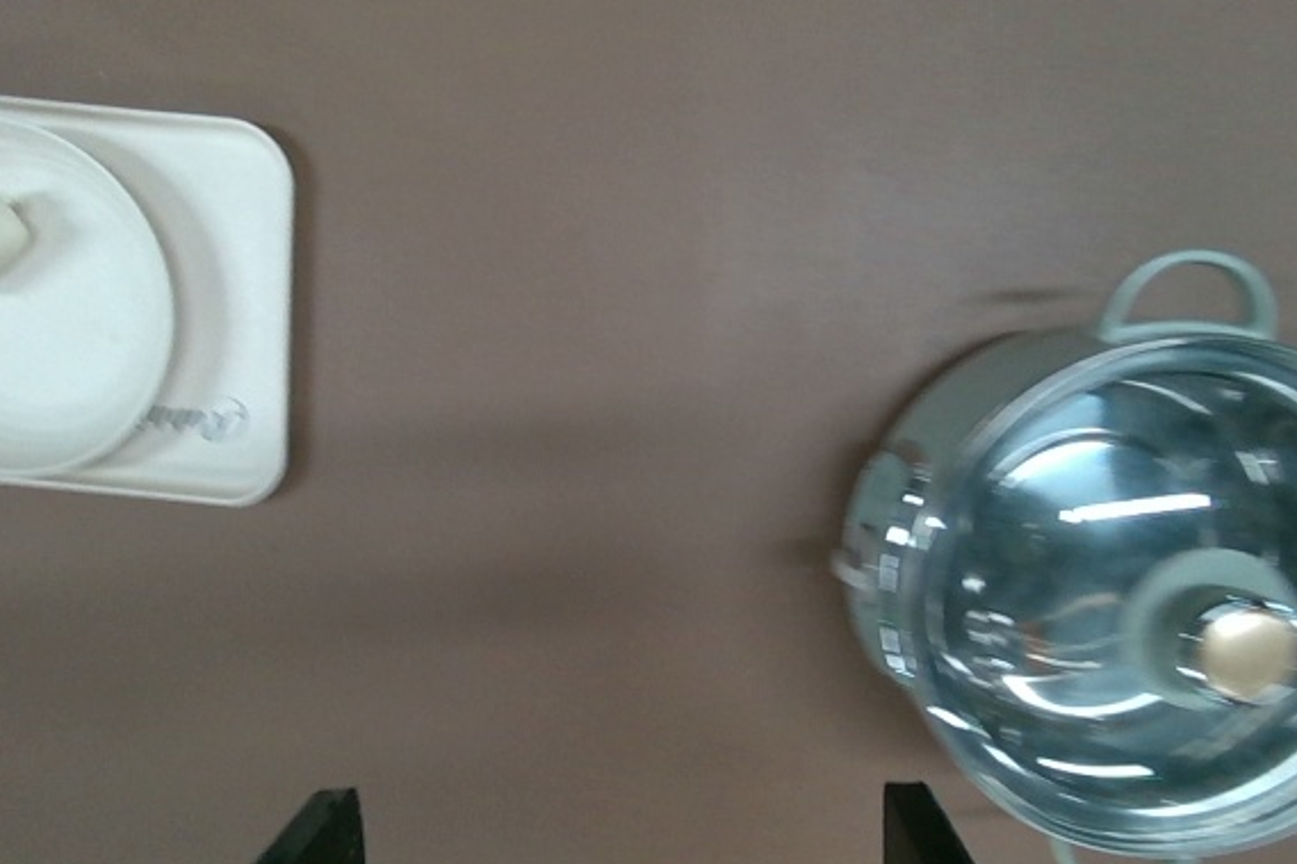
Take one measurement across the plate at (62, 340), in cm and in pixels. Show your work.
True size ~ 19.0 cm
Edge pixels: (61, 140), (61, 470)
Size in pixels = 470 - 140 = 330 px
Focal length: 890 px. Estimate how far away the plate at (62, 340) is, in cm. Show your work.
Distance = focal length * true size / size in pixels = 890 * 19.0 / 330 = 51.2 cm
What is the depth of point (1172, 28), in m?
0.467
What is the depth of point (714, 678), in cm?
53.8
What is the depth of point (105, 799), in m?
0.564
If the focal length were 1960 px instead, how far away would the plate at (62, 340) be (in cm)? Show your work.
Distance = focal length * true size / size in pixels = 1960 * 19.0 / 330 = 112.8 cm
